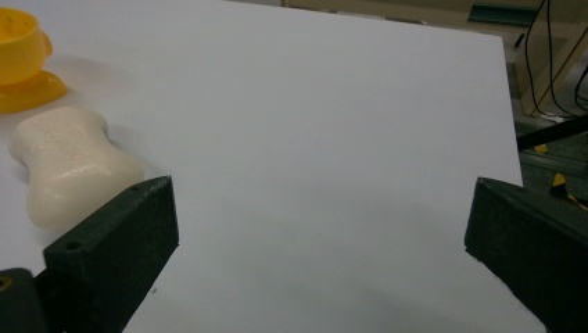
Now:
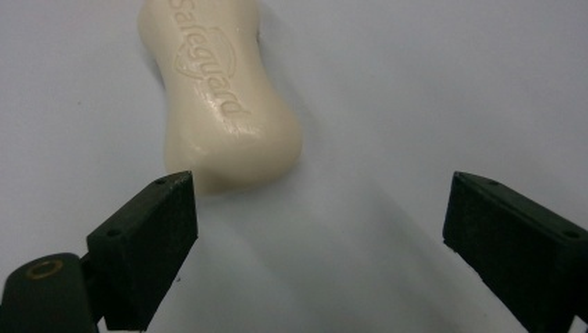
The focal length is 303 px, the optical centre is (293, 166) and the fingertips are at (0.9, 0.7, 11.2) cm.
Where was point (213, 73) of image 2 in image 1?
[64, 145]
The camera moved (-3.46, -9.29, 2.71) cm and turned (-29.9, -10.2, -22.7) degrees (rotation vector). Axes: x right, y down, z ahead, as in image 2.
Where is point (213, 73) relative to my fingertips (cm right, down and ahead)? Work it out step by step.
Match in image 1: (64, 145)
Lens distortion: small
Without the rotation = (64, 145) rotated by (29.9, 10.2, 22.7) degrees = (153, -119)
Shift in y = -119 - 73 = -192 px
Pixels from centre = -119 - 166 = -285 px
Depth = (focal length * move down - pixels from centre * move ahead) / shift = (303 * (-9.29) - (-285) * 2.71) / (-192) = (-2814.87 - (-772.35)) / (-192) = -2042.52 / (-192) = 10.6 cm
Right of the camera = (x - centre x) * depth / focal length = (213 - 293) * 10.6 / 303 = -2.8 cm
Down from the camera = (y - centre y) * depth / focal length = (73 - 166) * 10.6 / 303 = -3.3 cm
From the fingertips = (right, down, depth) - fingertips = (-2.8, -3.3, 10.6) - (0.9, 0.7, 11.2) = (-3.7, -4.0, -0.6) cm
Between the fingers? no
